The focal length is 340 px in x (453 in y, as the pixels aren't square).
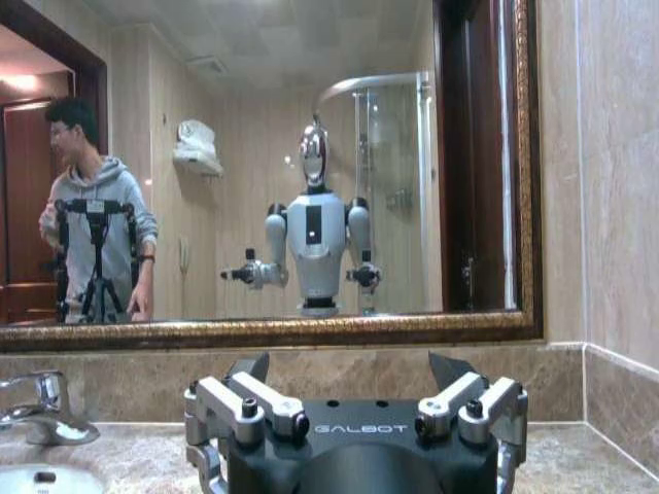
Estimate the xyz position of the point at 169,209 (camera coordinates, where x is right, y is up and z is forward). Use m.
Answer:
(-0.943, 0.190, 1.948)

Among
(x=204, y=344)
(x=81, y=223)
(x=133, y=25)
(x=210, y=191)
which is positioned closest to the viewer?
(x=204, y=344)

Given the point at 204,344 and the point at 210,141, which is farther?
the point at 210,141

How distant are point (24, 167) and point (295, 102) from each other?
161.9 centimetres

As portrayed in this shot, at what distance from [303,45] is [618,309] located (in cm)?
201.7

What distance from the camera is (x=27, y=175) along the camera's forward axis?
179.8 cm

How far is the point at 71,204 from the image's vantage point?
1347 mm

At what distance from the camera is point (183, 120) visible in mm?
2106

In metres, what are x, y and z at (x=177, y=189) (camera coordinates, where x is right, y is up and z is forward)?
(-0.930, 0.287, 2.025)

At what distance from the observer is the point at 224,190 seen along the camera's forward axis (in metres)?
2.468

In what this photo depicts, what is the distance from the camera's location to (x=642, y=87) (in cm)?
53.4

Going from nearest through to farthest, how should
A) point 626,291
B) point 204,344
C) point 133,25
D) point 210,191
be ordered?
1. point 626,291
2. point 204,344
3. point 133,25
4. point 210,191

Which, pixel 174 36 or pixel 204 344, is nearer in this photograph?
pixel 204 344

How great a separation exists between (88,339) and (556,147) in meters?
1.116

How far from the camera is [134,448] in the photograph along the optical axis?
2.244ft

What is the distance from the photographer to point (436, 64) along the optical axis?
1.561 metres

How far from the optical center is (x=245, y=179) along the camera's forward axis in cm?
248.2

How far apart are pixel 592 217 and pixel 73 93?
2.216 meters

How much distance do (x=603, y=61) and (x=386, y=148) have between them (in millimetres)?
1565

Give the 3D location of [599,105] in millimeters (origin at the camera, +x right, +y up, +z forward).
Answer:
(507, 209, 627)

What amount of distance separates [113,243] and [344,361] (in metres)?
1.148

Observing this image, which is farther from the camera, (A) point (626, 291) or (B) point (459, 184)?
(B) point (459, 184)

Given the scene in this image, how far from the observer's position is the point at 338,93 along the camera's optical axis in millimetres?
2127
